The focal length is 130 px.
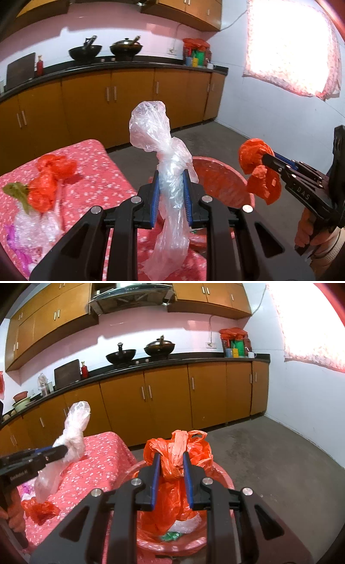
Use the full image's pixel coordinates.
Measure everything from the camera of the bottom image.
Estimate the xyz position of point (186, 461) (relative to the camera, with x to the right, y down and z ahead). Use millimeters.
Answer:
(12, 30, 106)

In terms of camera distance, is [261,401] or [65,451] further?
[261,401]

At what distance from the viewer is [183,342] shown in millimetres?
1458

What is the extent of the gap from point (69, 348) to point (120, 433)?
1.347 meters

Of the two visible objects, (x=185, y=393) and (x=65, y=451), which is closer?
(x=65, y=451)

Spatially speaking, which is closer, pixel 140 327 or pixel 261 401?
pixel 140 327

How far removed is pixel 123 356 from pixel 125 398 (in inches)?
16.38

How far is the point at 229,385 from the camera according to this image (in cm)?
122.2

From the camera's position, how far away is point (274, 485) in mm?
641

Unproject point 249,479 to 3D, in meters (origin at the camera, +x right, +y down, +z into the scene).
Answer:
(0.545, 0.386, 0.763)

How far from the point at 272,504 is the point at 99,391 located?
149.7 cm

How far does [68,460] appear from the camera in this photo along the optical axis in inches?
5.56

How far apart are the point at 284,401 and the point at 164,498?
178.5 centimetres

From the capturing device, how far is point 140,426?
117.1 cm

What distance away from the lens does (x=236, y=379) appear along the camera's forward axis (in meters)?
1.215

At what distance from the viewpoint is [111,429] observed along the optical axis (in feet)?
3.636

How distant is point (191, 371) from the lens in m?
1.085
